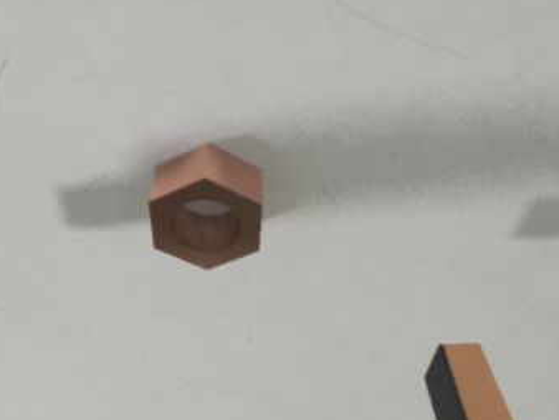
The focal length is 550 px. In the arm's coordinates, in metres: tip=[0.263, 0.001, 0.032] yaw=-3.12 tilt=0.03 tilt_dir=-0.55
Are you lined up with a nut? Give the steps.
Nut: pixel (200, 230)
Where the gripper would land: (196, 230)
Gap right in the image ≈ 0.002 m
Gap up in the image ≈ 0.006 m
Image right, in the arm's axes = (cos(yaw), sin(yaw)) = (cos(-3.12), sin(-3.12)) = (-1.000, -0.022)
Image up, in the arm's axes = (-sin(yaw), cos(yaw)) = (0.022, -1.000)
Move = gap right · image right + gap up · image up = 0.002 · (-1.000, -0.022) + 0.006 · (0.022, -1.000) = (-0.002, -0.006) m
Goal = tip + move = (0.263, 0.001) + (-0.002, -0.006) = (0.261, -0.005) m
Distance to move = √((-0.002)² + (-0.006)²) = 0.006 m
Lined up (within 0.02 m)? 0.006 < 0.02, so yes
